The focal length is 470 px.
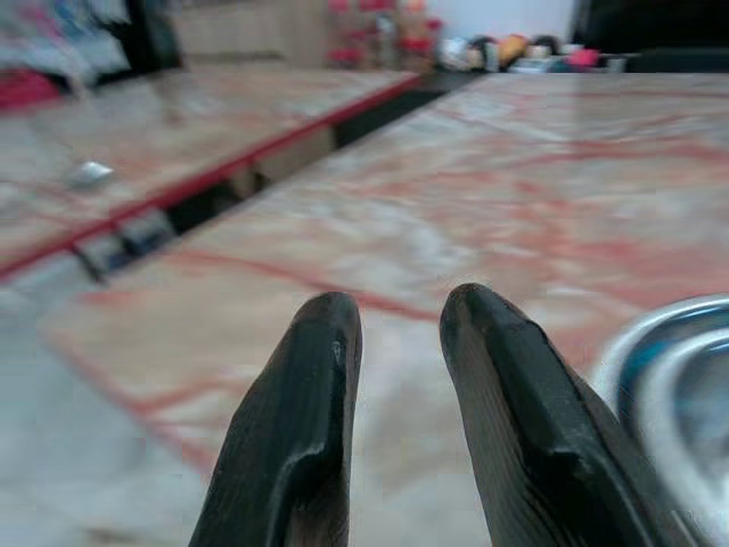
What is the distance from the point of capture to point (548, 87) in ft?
2.709

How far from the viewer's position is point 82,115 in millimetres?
906

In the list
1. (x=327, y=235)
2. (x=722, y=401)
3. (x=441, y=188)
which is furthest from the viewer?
(x=441, y=188)

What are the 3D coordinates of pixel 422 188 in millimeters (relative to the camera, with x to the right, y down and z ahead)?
(54, -82, 440)

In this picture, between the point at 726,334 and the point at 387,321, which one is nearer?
the point at 726,334

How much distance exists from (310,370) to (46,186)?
63.3 cm

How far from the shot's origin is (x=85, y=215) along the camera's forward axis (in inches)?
18.84

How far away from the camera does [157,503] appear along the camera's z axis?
19.6cm

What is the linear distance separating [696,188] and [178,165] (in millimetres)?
559

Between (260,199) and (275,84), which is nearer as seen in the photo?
(260,199)

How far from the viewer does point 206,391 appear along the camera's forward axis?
0.802 ft

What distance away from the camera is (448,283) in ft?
1.004

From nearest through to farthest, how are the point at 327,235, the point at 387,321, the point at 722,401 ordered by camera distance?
the point at 722,401 < the point at 387,321 < the point at 327,235

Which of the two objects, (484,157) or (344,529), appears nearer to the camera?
(344,529)

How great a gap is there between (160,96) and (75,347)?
2.734 ft

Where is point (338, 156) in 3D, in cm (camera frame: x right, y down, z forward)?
(-3.2, -13.9, 54.3)

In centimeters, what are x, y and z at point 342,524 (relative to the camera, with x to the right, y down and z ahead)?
(-0.3, 3.7, 6.7)

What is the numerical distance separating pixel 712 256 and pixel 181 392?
1.128 ft

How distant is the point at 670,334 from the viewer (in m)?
0.184

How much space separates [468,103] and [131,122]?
614 mm

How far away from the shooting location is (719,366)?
0.181 m

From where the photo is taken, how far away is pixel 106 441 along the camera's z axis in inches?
9.01

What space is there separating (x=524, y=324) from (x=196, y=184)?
0.518 meters
